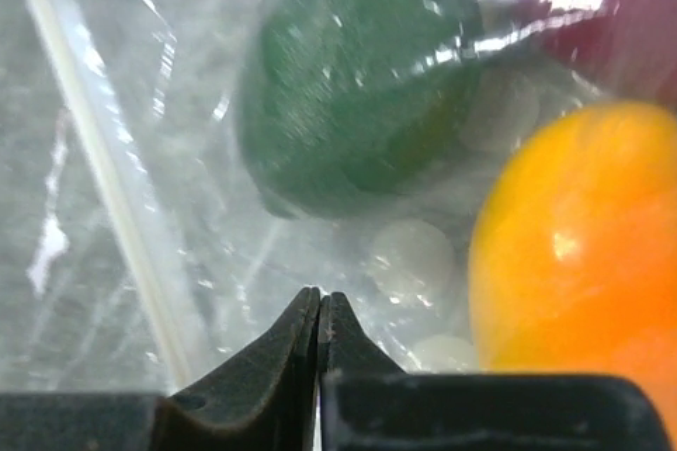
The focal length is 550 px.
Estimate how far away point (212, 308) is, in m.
0.221
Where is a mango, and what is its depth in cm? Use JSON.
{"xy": [600, 270], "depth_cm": 12.4}
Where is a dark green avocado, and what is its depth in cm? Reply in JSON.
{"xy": [358, 83], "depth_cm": 15.0}
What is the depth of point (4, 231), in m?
0.265
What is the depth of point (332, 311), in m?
0.123
